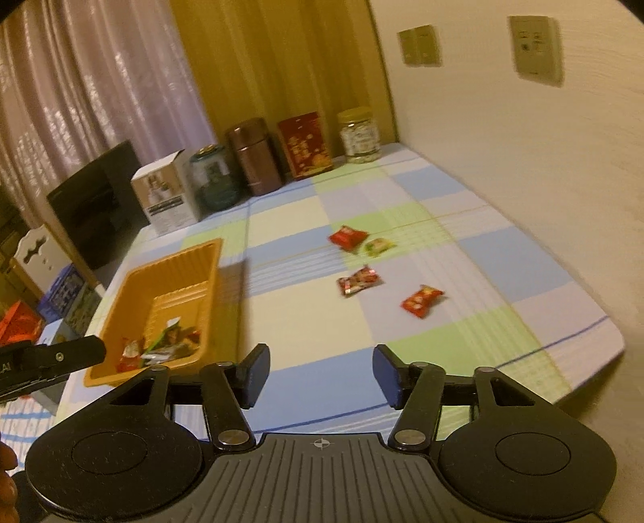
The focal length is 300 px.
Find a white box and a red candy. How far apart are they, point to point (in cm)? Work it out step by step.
White box: at (162, 186), depth ~ 66.4 cm
Red candy: at (347, 237), depth ~ 47.1 cm
Gap in the image plane ~ 47.6 cm
Depth gap = 66.4 - 47.1 = 19.3 cm
Straight-line distance = sqrt(gap in the image plane**2 + depth gap**2) = sqrt(47.6**2 + 19.3**2) = 51.4 cm
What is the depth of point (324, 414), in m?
0.286
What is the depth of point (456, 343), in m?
0.305
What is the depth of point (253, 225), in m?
0.648
